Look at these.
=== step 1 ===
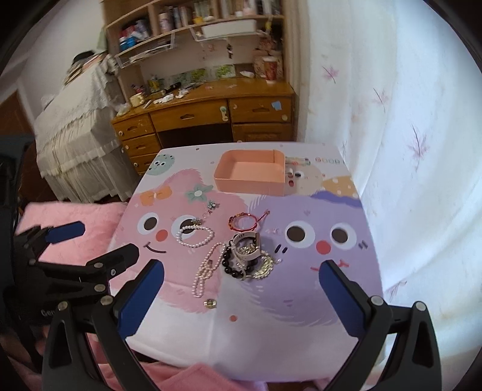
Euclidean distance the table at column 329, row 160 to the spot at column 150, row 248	22.3 in.
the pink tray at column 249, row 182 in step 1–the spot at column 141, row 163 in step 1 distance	45.3 in.
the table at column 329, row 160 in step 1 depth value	20.5 in.
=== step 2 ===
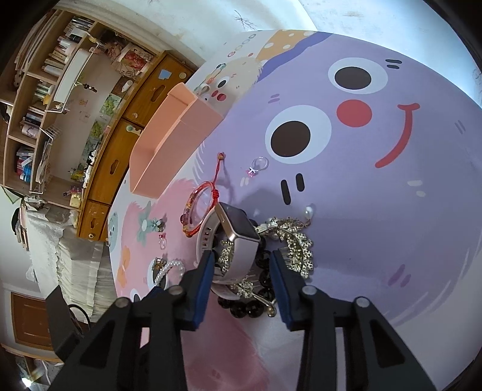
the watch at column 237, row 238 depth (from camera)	4.3 in.
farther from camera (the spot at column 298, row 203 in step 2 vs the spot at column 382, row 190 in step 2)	The spot at column 298, row 203 in step 2.
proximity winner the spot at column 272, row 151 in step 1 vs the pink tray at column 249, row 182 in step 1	The pink tray at column 249, row 182 in step 1.
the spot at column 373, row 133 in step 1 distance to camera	13.1 in.
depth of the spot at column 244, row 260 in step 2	4.4 in.
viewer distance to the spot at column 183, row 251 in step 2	8.3 in.
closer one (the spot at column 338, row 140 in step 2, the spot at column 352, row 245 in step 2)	The spot at column 352, row 245 in step 2.
